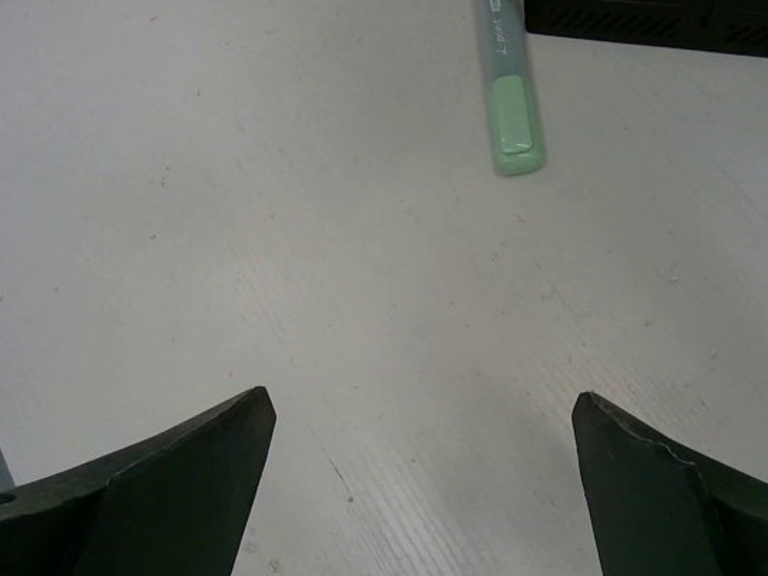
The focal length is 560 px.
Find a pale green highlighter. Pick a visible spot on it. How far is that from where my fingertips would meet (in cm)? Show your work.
Where the fingertips would meet: pixel (421, 405), depth ≈ 14.9 cm
Pale green highlighter: pixel (516, 131), depth ≈ 26.3 cm
Forward = object depth − fingertip depth = 26.3 − 14.9 = 11.4 cm
Right of the fingertips ≈ 4.0 cm
Down from the fingertips ≈ -11.6 cm
Straight-line distance = √(forward² + right² + down²) = √(11.4² + 4.0² + (-11.6)²) = 16.7 cm
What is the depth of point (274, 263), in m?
0.29
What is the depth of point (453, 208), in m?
0.28
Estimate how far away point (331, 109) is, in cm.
30.3
